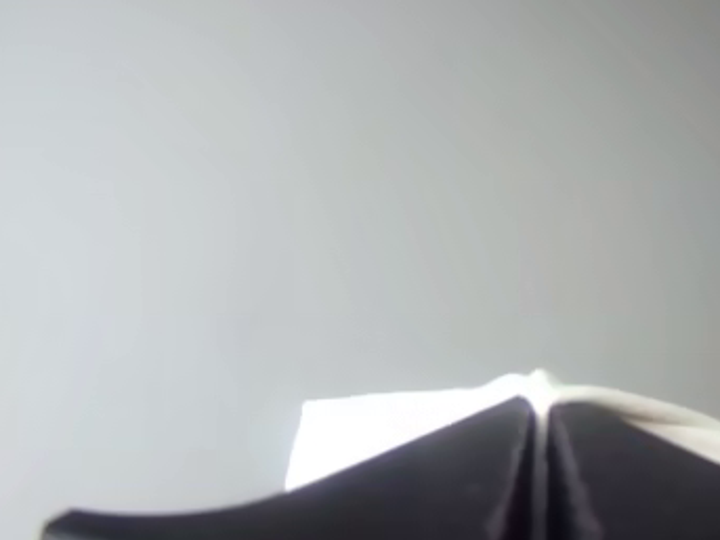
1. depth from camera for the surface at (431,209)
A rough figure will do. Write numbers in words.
seventy-six centimetres
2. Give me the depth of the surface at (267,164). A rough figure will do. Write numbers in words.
seventy-six centimetres
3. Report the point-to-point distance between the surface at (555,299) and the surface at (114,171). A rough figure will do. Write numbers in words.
fifty centimetres
